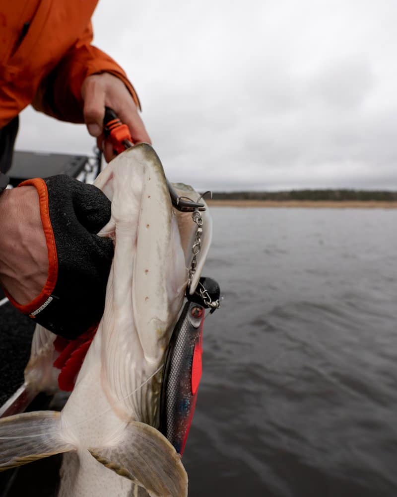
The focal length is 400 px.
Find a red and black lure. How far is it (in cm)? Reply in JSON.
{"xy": [185, 366], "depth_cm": 30.3}
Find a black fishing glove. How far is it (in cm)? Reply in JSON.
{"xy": [71, 255], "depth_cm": 28.2}
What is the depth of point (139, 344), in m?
0.302
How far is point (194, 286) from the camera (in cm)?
30.6
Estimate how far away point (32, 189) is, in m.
0.295
